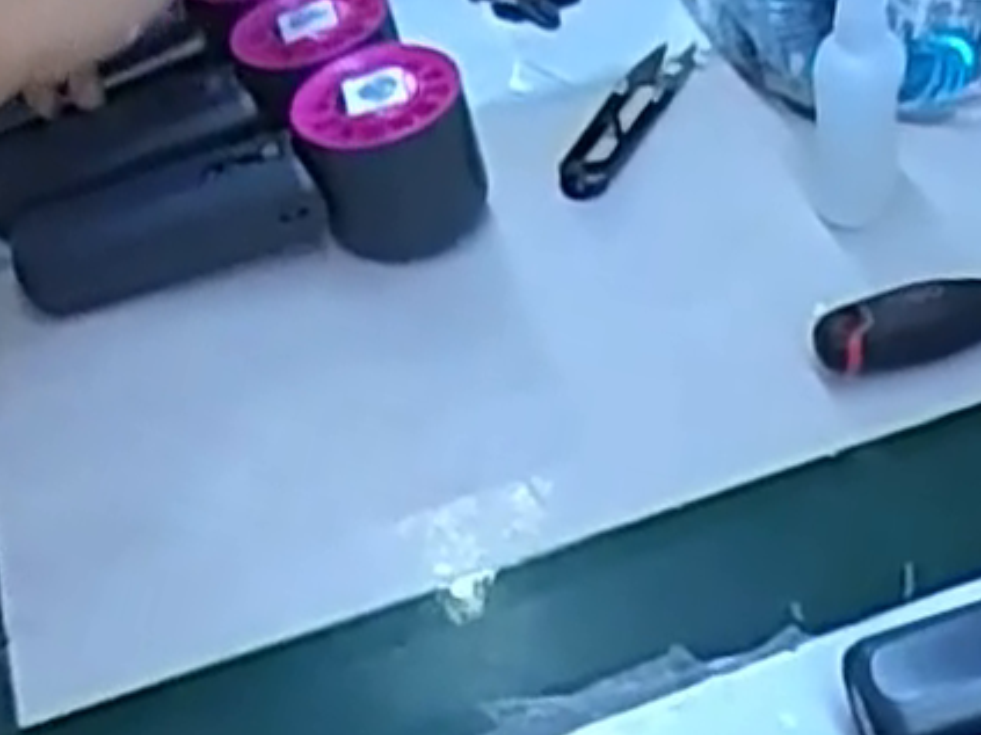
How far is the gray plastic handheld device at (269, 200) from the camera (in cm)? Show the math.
Edge pixels: (16, 230), (483, 155)
Real span ≈ 16.0 cm
Span in pixels = √((483 − 16)² + (230 − 155)²) = 473 px
Focal length ≈ 1720 px
Depth = focal length × real span ÷ span in pixels = 1720 × 16.0 ÷ 473 = 58.2 cm
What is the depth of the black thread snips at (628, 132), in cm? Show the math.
Edge pixels: (690, 43), (573, 200)
Real span ≈ 7.2 cm
Span in pixels = √((690 − 573)² + (200 − 43)²) = 196 px
Depth = focal length × real span ÷ span in pixels = 1720 × 7.2 ÷ 196 = 63.2 cm
